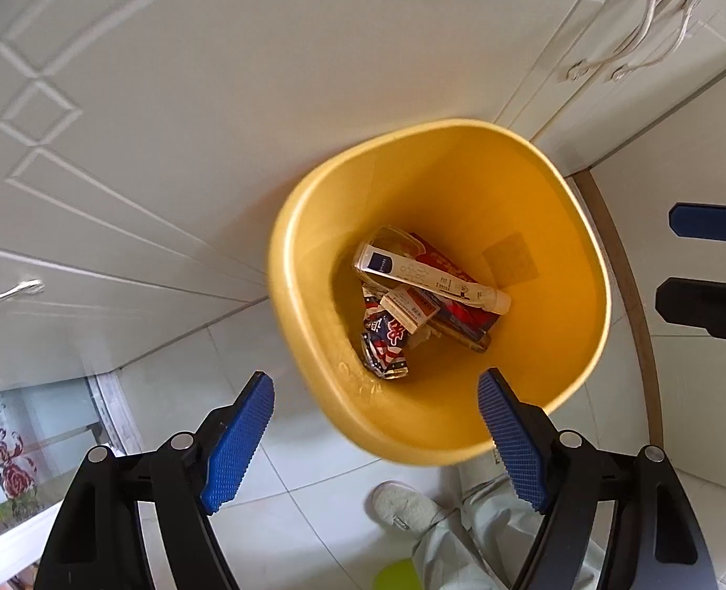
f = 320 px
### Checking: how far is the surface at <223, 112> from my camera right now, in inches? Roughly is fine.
5 inches.

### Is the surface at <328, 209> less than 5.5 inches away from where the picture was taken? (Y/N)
N.

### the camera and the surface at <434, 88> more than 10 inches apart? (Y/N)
N.

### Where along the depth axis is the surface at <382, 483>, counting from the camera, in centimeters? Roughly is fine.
65 centimeters.

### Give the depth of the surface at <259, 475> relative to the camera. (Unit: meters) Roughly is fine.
0.65 meters.

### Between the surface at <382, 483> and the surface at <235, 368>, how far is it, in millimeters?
417 millimeters.

